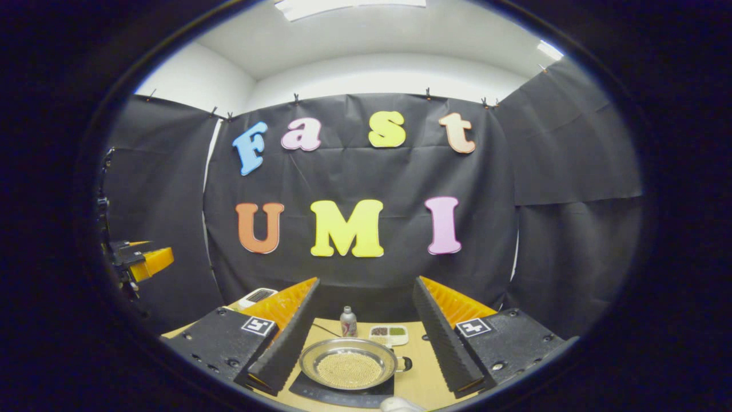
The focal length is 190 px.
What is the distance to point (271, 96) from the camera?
44.38 inches

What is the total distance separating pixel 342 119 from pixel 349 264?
886 mm

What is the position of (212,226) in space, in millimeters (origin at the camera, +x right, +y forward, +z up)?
(-1000, 877, -123)

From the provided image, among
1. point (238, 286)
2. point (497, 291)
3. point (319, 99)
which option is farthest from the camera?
point (319, 99)

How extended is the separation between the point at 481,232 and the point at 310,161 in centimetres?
95.1

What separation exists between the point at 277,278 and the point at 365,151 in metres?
0.873

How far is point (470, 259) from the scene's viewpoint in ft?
2.486

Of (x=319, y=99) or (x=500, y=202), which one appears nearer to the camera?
(x=500, y=202)

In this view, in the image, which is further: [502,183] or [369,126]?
[369,126]

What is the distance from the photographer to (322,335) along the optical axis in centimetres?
61.1

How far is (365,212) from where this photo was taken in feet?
2.793

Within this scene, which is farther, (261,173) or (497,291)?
(261,173)

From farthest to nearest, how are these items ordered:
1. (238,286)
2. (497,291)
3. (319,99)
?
1. (319,99)
2. (238,286)
3. (497,291)

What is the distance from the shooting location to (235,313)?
0.062 metres

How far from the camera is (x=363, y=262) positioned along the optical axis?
0.814m

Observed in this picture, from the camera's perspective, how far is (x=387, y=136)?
90.5 centimetres

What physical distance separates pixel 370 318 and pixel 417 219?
1.994ft

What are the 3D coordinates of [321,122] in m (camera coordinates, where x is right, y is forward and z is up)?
(-0.270, 0.956, 0.586)

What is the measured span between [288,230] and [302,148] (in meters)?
0.509

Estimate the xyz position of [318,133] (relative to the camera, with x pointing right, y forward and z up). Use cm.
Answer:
(-27.4, 93.6, 49.1)

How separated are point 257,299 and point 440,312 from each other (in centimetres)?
84.2

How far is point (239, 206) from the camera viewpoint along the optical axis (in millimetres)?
893

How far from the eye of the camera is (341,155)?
908 mm
